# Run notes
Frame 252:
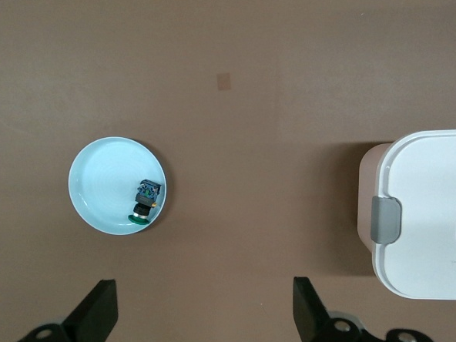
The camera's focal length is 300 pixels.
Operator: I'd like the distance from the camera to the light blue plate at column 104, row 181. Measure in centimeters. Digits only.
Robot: 56.6
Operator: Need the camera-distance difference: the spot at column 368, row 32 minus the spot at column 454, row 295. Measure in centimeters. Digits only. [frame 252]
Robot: 10.9
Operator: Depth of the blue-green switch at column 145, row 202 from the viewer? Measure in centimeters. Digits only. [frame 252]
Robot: 54.0
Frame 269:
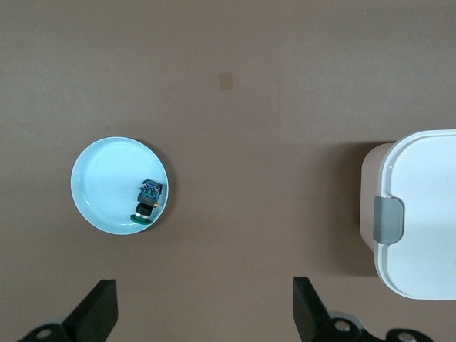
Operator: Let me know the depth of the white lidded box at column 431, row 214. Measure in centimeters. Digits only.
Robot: 40.1
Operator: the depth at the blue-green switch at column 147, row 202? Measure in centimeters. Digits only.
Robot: 54.1
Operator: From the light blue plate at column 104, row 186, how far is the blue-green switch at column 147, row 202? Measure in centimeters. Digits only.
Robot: 9.9
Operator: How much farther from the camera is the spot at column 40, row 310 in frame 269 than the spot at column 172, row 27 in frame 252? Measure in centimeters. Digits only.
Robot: 8.4
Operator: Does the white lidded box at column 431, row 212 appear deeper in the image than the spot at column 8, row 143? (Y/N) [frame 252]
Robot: N
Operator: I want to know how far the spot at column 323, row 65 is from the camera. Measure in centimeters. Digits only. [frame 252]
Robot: 52.9
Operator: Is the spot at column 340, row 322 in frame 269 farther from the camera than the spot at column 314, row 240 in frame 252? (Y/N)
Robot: N
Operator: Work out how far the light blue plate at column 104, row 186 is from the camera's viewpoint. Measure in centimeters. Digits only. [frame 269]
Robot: 56.8
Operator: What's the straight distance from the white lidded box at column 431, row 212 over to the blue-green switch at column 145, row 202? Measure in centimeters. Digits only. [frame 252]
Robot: 44.7
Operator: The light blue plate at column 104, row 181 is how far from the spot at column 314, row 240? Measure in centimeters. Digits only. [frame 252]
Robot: 41.5
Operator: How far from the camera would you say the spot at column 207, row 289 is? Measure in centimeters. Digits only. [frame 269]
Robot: 59.2
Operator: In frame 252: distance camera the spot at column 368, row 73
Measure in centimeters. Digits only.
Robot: 52.8
